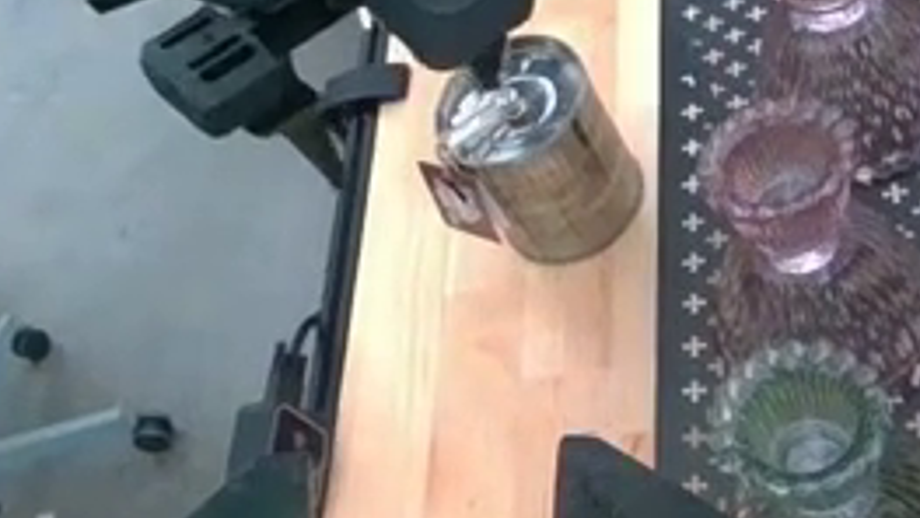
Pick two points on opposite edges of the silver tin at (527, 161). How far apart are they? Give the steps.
True size ≈ 6.7 cm
Opposite edges: (480, 189), (607, 115)
Size in the image = √((607 − 480)² + (189 − 115)²) = 147 px
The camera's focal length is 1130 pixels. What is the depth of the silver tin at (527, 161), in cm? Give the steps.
Depth = focal length × true size ÷ size in the image = 1130 × 6.7 ÷ 147 = 51.5 cm
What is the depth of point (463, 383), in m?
0.58
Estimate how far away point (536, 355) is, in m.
0.56
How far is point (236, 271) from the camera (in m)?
1.91
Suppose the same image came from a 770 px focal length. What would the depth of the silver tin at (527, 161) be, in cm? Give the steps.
Depth = focal length × true size ÷ size in the image = 770 × 6.7 ÷ 147 = 35.1 cm
